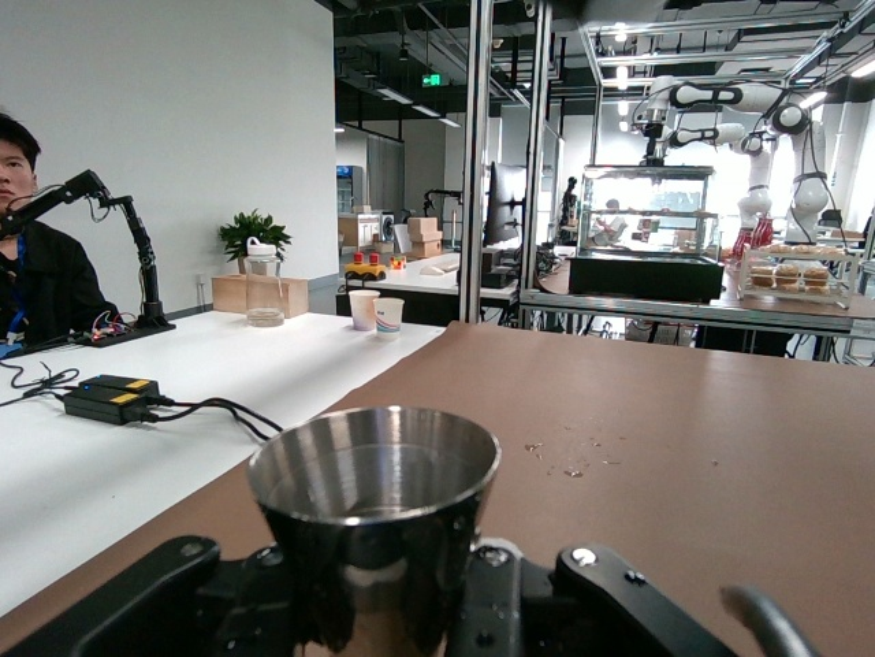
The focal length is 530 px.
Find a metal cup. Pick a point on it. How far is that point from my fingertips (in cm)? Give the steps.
Where the fingertips would meet: at (408, 535), depth ≈ 16.4 cm
Metal cup: at (369, 493), depth ≈ 13.9 cm
Forward = object depth - fingertip depth = 13.9 - 16.4 = -2.5 cm
Right of the fingertips ≈ -0.9 cm
Down from the fingertips ≈ -2.0 cm
Total distance = sqrt(forward^2 + right^2 + down^2) = sqrt((-2.5)^2 + (-0.9)^2 + (-2.0)^2) = 3.3 cm
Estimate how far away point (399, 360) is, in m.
1.004
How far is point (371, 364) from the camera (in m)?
0.996
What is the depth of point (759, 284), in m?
1.828
